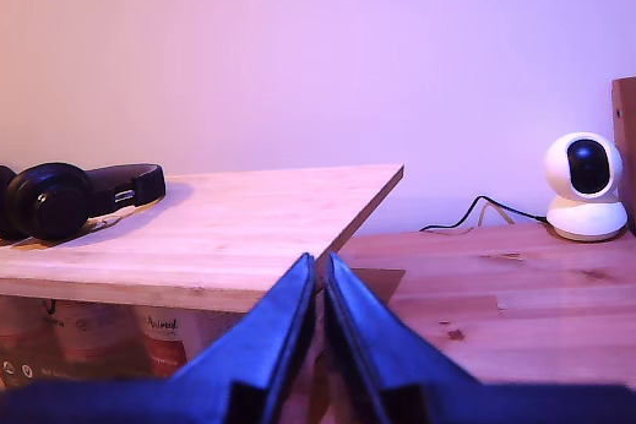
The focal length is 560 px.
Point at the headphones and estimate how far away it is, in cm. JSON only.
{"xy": [44, 202], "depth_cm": 49.8}
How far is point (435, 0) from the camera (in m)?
0.712
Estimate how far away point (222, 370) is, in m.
0.081
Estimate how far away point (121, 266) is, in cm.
42.9
